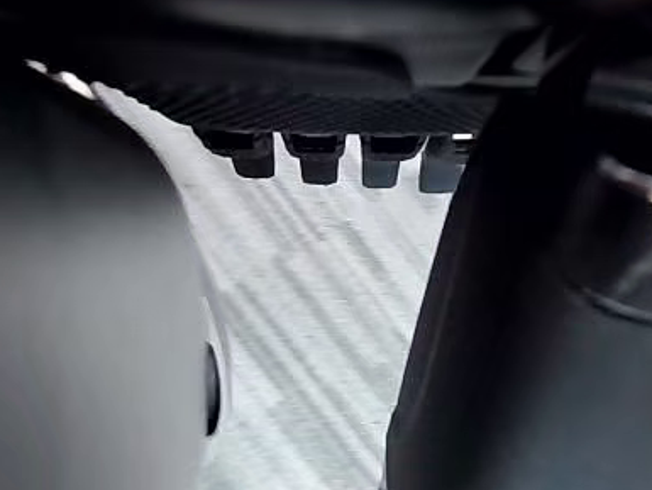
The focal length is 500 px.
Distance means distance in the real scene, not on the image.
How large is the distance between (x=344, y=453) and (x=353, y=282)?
0.20 metres

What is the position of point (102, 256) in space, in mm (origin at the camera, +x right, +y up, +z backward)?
(-41, -2, -98)

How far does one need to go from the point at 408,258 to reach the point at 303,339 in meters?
0.17

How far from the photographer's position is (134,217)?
10.9cm

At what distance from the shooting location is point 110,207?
3.97 inches

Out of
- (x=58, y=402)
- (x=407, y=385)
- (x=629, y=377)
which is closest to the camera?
(x=629, y=377)

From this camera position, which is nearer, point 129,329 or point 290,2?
point 290,2

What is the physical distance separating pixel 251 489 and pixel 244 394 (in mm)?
101

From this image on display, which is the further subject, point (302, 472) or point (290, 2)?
point (302, 472)

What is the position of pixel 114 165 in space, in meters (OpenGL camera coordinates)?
(-0.042, 0.016, -0.104)

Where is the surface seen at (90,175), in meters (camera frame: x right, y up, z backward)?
(-0.043, 0.013, -0.096)

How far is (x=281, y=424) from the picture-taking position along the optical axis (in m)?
0.58

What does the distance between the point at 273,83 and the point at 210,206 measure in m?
0.56

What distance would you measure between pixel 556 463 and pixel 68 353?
3.11 inches

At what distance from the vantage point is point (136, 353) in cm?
11.0

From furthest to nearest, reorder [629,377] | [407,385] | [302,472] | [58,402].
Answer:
[302,472] → [58,402] → [407,385] → [629,377]

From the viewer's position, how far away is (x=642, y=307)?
3.7 centimetres

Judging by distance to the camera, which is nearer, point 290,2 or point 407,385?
point 290,2

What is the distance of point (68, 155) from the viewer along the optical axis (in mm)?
91

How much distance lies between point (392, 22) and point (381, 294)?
59.7 centimetres

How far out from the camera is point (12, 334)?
5.6cm

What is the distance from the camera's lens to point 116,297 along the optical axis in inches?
4.03

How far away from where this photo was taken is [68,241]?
0.09 meters
